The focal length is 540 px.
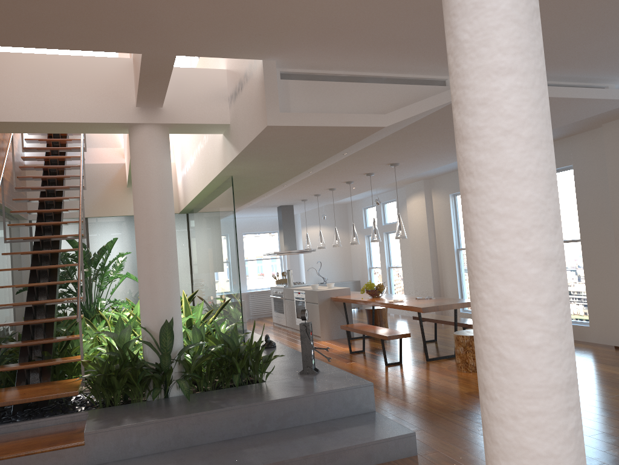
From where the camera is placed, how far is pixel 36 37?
296cm

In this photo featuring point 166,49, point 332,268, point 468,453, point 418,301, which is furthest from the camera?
point 332,268

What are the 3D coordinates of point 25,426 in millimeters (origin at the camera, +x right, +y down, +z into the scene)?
(-2049, 1396, 3863)

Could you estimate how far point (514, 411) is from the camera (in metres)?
0.57

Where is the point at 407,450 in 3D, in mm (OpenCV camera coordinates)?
(659, 1457, 3594)

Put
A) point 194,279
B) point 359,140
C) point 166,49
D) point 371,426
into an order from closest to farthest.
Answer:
point 166,49, point 371,426, point 359,140, point 194,279

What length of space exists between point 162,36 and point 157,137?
1.44 meters

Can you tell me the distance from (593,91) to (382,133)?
1.82 metres

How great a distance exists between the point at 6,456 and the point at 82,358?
118 centimetres

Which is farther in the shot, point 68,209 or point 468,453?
point 68,209

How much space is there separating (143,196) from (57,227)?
239 cm

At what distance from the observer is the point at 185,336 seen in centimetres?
520

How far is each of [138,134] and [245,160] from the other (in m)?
0.90

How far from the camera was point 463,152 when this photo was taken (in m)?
0.61

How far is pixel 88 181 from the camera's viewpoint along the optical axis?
26.8ft

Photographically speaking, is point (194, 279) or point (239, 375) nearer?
point (239, 375)

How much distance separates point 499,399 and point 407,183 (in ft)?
33.5

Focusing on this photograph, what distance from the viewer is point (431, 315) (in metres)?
8.07

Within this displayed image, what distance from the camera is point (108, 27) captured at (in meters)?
2.90

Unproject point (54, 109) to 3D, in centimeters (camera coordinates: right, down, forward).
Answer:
(-197, -95, 413)

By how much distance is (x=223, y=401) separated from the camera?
13.1 feet

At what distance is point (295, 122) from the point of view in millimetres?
3592

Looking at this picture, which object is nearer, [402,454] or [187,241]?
[402,454]
